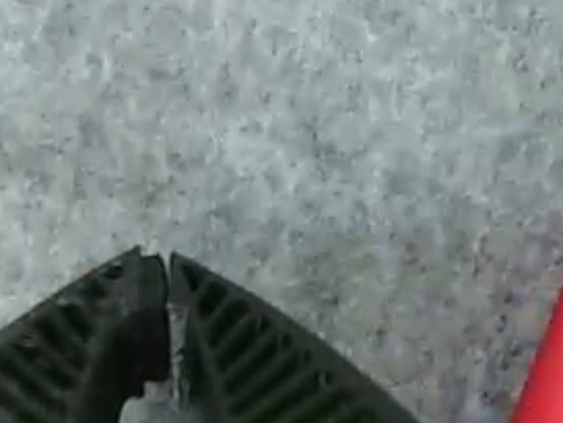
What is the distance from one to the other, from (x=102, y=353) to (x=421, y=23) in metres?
0.073

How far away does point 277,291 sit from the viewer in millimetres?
144

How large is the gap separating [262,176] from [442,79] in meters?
0.032

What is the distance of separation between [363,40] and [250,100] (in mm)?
20

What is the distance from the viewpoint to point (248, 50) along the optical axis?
14.1 centimetres

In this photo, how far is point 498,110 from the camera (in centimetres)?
14.9

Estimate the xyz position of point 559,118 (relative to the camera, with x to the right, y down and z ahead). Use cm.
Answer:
(4.4, -1.5, 15.1)

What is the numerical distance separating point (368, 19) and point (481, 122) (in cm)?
2.4

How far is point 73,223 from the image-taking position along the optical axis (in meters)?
0.137

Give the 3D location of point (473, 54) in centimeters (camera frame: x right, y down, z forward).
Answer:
(3.0, -2.5, 14.8)

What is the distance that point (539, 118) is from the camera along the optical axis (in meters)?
0.151

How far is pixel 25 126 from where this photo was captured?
0.441ft

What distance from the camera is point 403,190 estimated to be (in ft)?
0.482

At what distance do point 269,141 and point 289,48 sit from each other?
0.015 metres

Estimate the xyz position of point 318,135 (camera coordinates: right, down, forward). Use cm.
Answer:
(0.6, -1.2, 14.4)

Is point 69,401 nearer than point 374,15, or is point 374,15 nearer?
point 69,401

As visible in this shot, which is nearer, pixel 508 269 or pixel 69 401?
pixel 69 401

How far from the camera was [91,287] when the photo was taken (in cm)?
11.9

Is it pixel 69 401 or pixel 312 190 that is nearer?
pixel 69 401

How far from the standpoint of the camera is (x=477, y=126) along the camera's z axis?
0.149 metres

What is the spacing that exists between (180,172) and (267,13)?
2.8cm
